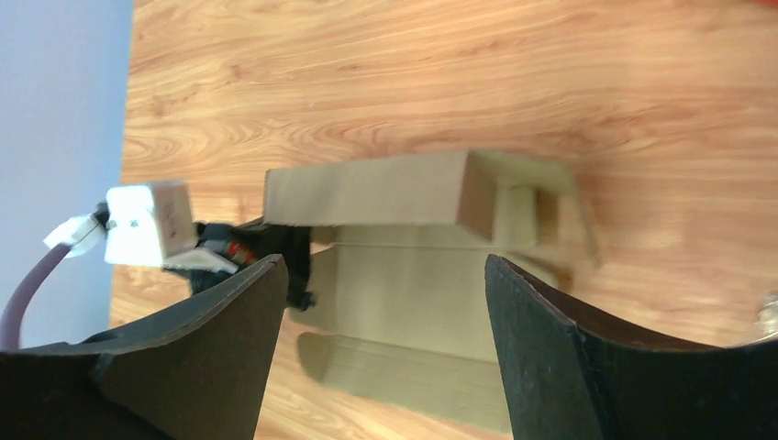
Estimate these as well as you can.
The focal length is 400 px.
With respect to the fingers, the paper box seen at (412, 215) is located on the right.
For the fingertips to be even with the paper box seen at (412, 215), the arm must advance 7.5 cm.
